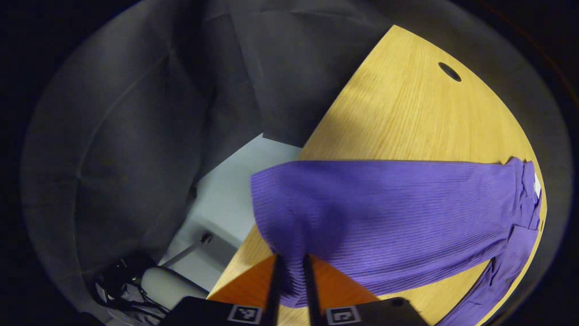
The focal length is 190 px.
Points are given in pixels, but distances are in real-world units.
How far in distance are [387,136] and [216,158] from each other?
77.3 centimetres

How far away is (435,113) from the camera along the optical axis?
163 millimetres

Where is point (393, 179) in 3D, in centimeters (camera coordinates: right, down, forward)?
(9.1, 1.4, 14.3)

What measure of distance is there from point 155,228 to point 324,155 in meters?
0.703

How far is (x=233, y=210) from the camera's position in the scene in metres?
0.761

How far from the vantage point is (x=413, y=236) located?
0.123 m

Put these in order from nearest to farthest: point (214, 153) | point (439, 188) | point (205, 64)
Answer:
point (439, 188) < point (205, 64) < point (214, 153)

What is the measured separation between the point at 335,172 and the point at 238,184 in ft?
2.365

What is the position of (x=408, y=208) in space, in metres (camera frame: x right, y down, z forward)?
(0.104, 0.042, 0.134)

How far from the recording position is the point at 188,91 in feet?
1.399

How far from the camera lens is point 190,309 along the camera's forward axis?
1.73 inches

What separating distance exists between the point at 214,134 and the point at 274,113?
27.2 centimetres

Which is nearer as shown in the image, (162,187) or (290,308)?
(290,308)

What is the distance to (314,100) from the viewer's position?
25.18 inches

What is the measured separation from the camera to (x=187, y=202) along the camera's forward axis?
2.349 feet

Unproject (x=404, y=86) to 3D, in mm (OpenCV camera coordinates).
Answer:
(138, -112, 176)

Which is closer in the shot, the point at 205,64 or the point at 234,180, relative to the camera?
the point at 205,64

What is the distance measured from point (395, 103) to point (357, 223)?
0.145m

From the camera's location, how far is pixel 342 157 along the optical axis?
0.497ft

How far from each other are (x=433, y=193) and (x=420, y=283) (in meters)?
0.100

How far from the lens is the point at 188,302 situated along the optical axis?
4.9 cm

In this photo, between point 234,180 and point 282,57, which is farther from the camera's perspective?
point 234,180

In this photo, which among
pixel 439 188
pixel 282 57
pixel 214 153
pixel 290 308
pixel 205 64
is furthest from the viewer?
pixel 214 153
